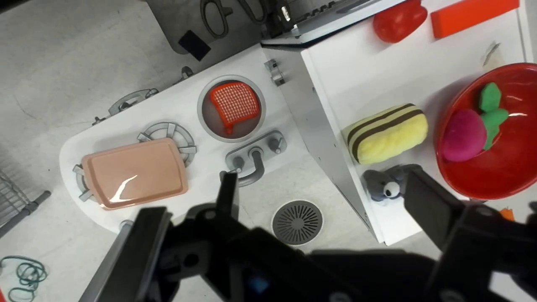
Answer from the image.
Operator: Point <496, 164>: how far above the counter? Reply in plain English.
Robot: Relative to the counter, the height of point <496, 164> is 0.6 inches.
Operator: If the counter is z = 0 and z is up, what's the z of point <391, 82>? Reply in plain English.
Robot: Point <391, 82> is 0.0 inches above the counter.
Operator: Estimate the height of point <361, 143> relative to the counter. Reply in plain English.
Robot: Relative to the counter, the height of point <361, 143> is 1.6 inches.
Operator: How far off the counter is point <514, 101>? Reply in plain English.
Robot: Point <514, 101> is 0.6 inches above the counter.
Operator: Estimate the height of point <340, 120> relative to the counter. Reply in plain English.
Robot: Point <340, 120> is 0.0 inches above the counter.
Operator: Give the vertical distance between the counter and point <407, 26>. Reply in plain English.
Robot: Relative to the counter, the height of point <407, 26> is 1.3 inches.
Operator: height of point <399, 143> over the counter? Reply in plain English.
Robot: Measured up from the counter, point <399, 143> is at 1.9 inches.
